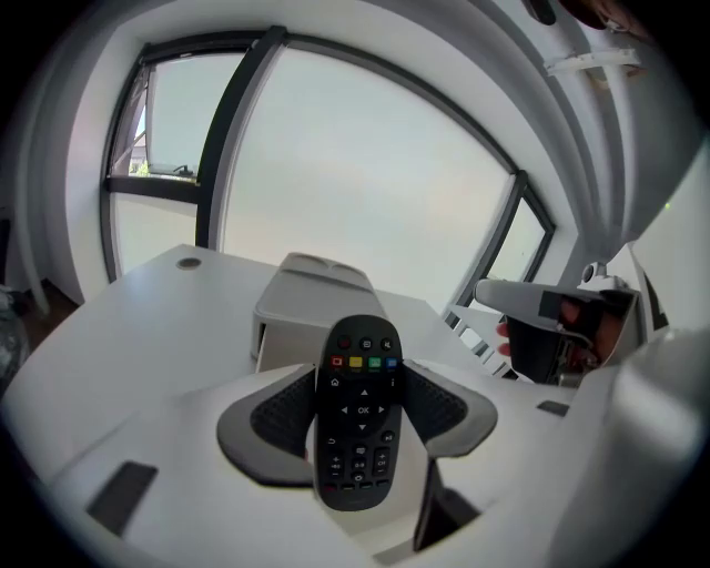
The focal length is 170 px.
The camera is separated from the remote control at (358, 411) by 0.093 metres.
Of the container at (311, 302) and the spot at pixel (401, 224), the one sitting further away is the spot at pixel (401, 224).
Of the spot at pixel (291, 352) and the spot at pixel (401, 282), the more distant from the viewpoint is the spot at pixel (401, 282).
